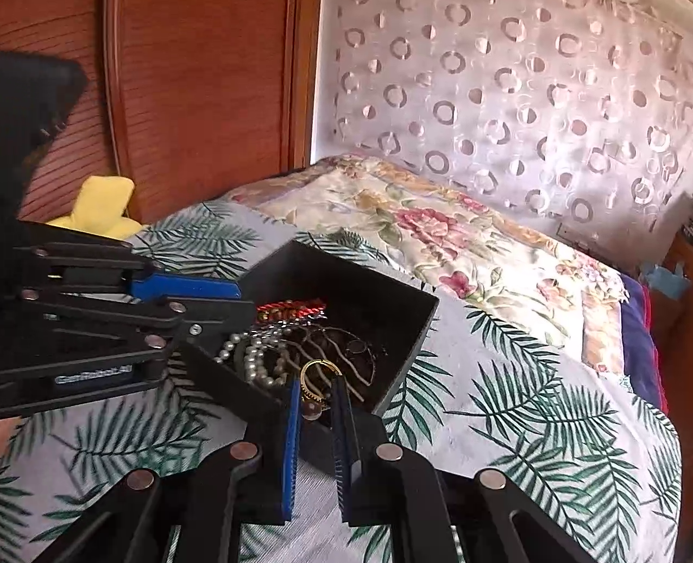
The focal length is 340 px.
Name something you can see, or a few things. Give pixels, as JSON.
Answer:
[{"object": "gold ring", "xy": [317, 373]}]

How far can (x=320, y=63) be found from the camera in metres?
1.911

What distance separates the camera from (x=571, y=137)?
140.6cm

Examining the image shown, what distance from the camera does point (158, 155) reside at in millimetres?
803

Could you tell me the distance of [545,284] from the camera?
0.900 meters

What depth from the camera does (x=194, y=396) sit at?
0.207 metres

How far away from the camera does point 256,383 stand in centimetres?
20.7

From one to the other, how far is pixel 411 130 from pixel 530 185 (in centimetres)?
78.5

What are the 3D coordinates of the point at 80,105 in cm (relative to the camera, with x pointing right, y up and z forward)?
(-63.5, 45.6, 54.1)

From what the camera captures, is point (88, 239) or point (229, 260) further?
point (229, 260)

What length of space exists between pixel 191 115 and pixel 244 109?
0.748 ft

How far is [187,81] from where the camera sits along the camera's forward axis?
76.8cm

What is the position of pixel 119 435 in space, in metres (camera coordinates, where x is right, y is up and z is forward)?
(-0.152, -0.103, 0.170)

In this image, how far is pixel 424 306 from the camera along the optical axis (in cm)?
22.8

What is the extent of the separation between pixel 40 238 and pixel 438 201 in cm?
126.5

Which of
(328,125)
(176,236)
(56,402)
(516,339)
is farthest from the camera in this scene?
(328,125)

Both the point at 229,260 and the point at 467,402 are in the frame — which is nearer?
the point at 467,402

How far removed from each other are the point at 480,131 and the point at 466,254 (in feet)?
3.768
